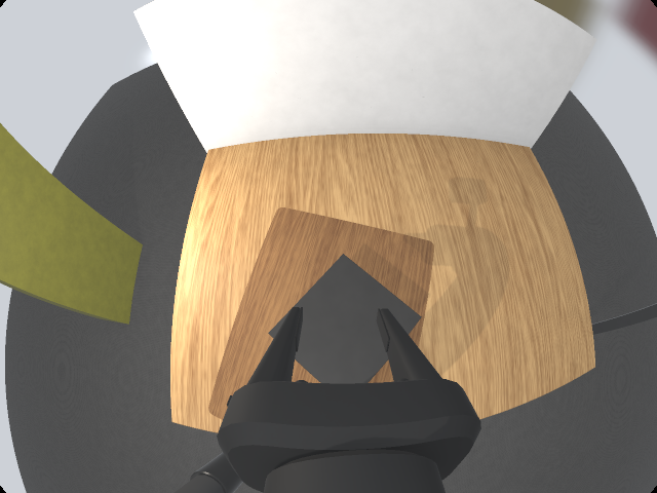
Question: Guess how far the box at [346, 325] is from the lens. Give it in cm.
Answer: 36.0 centimeters

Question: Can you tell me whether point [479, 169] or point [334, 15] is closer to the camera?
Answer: point [334, 15]

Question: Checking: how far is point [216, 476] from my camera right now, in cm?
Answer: 31.8 centimeters

